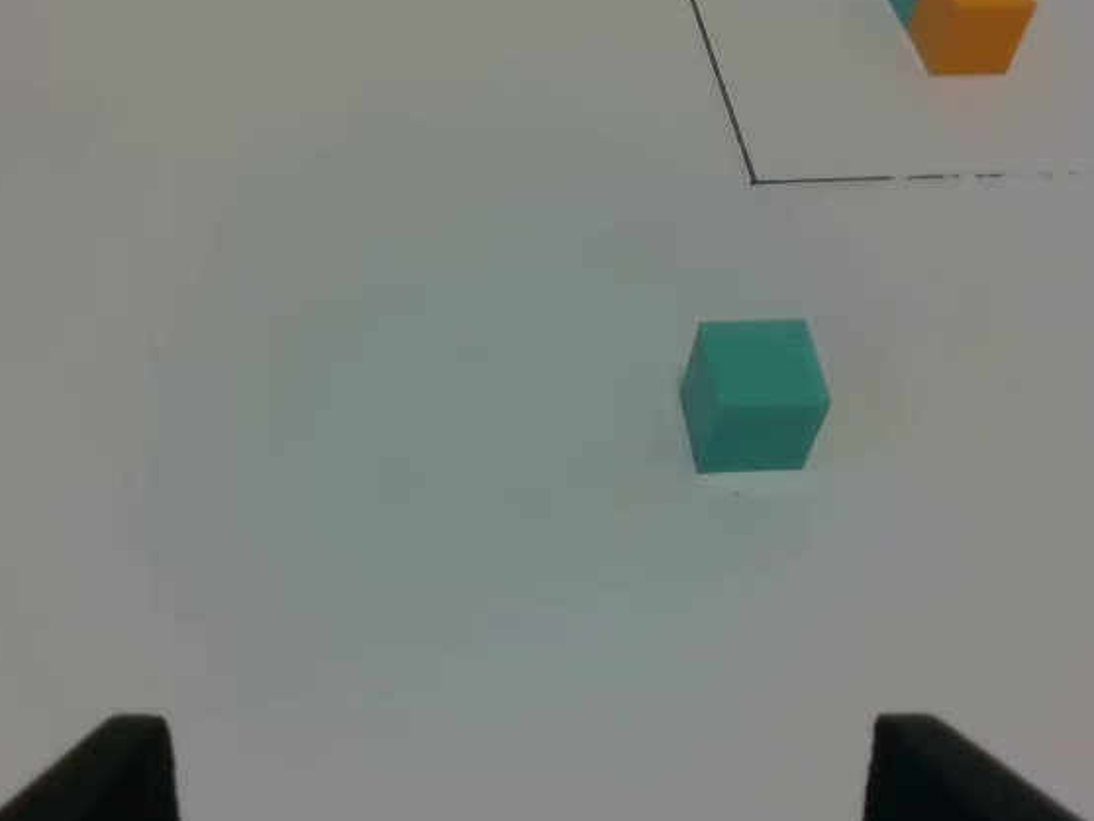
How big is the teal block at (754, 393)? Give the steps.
Real size ≈ 5.5 cm
Opposite edges: (752, 320), (757, 471)
Size in pixels = √((757 − 752)² + (471 − 320)²) = 151 px
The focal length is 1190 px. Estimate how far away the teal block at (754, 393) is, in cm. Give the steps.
Distance = focal length × real size / size in pixels = 1190 × 5.5 / 151 = 43.3 cm
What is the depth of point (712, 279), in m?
0.501
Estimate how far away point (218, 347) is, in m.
0.458
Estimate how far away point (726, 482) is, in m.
0.433
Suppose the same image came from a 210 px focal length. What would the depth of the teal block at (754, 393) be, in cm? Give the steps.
Distance = focal length × real size / size in pixels = 210 × 5.5 / 151 = 7.6 cm
